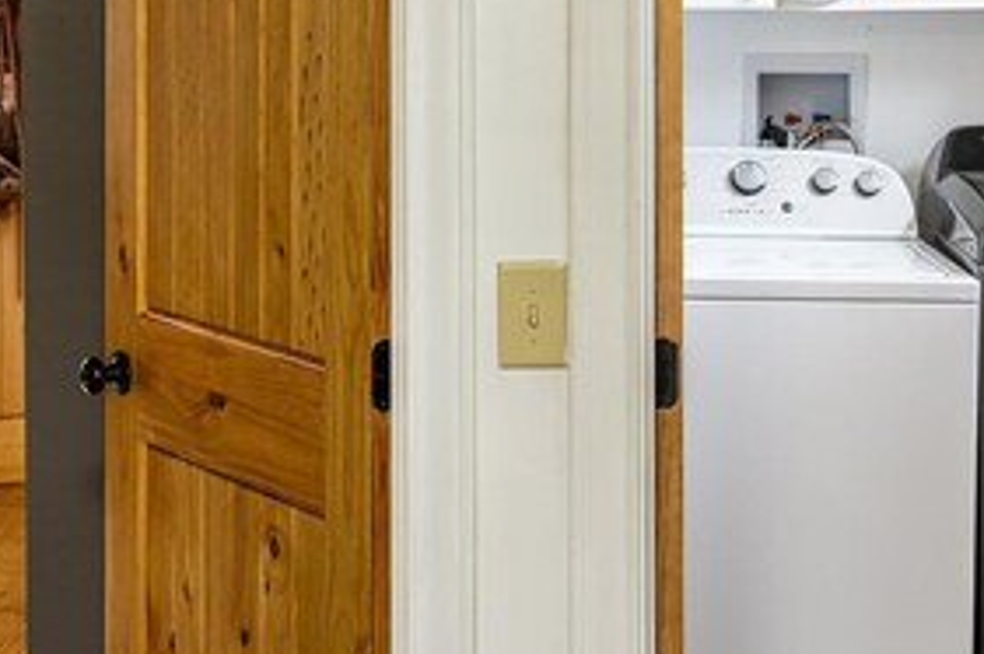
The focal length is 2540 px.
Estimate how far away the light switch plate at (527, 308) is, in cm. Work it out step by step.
Endpoints: (531, 259), (531, 369)
Real size ≈ 12.4 cm
Size in the image = 369 − 259 = 110 px
Depth = focal length × real size ÷ size in the image = 2540 × 12.4 ÷ 110 = 286.3 cm
